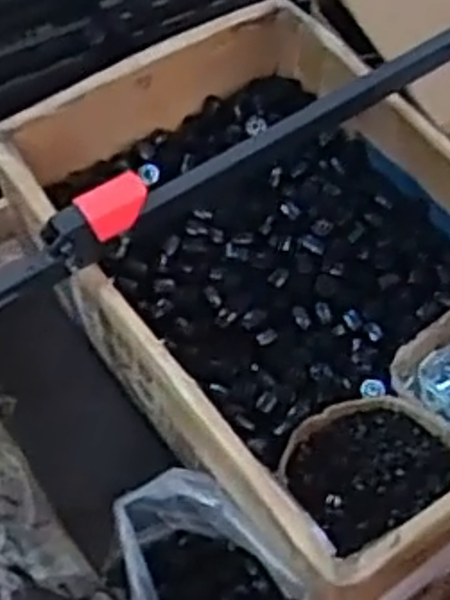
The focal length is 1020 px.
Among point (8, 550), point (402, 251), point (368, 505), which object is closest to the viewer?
point (8, 550)

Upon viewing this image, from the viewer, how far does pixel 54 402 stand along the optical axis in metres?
1.00

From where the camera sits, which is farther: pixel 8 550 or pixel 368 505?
pixel 368 505

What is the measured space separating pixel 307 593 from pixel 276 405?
0.668 ft

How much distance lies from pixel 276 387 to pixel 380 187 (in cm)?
23.7

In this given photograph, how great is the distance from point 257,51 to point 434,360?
0.36m

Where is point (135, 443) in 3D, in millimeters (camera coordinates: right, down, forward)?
(-87, 140, 1012)

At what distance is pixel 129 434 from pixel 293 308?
0.21m

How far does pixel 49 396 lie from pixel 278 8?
446mm

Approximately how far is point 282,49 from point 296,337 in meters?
0.31

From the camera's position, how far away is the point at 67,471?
1.00m

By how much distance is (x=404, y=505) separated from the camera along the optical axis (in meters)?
0.84

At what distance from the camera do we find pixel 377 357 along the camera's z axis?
3.106 ft

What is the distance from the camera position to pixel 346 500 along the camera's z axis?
0.84 m

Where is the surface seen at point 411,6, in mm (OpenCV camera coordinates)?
(203, -321, 1088)

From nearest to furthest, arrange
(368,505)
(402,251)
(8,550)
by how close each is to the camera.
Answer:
(8,550)
(368,505)
(402,251)

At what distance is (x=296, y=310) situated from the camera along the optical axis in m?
0.96

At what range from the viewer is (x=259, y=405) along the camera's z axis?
2.963ft

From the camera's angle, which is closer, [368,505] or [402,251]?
[368,505]

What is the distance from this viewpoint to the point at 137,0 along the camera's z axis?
1839 millimetres

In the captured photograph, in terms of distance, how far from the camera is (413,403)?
86.4cm

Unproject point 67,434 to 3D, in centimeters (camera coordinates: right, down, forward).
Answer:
(-15.1, 12.9, 100.0)
